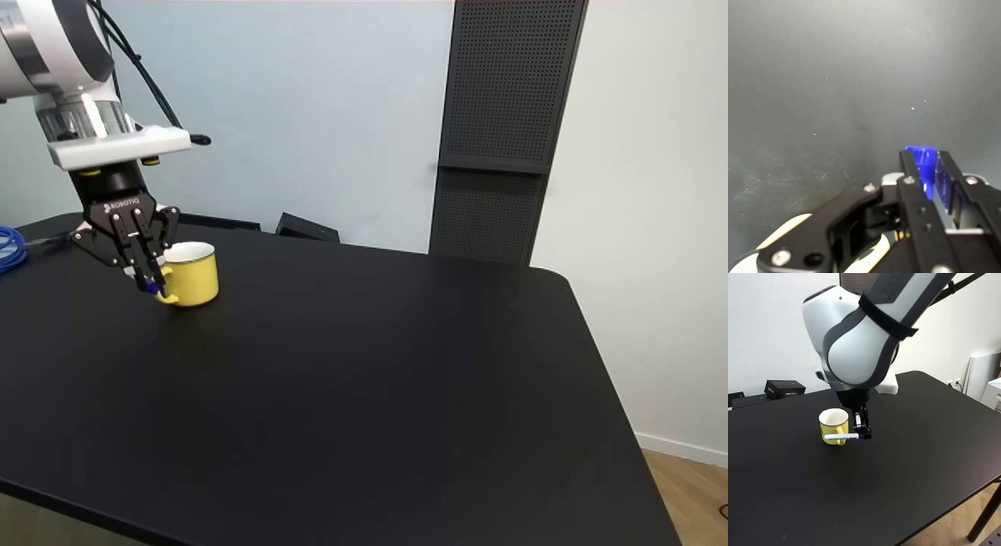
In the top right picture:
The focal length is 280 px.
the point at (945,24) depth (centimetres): 24.8
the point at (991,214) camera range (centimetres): 9.4
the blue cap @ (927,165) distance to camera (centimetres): 16.9
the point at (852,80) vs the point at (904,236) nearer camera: point at (904,236)
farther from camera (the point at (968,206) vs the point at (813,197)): point at (813,197)
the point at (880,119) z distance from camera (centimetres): 26.2
